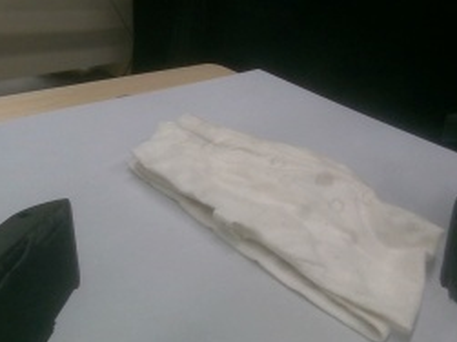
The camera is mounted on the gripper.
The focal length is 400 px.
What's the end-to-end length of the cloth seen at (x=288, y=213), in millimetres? Roughly 259 millimetres.
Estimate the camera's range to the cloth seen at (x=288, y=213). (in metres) Roughly 0.31 metres.
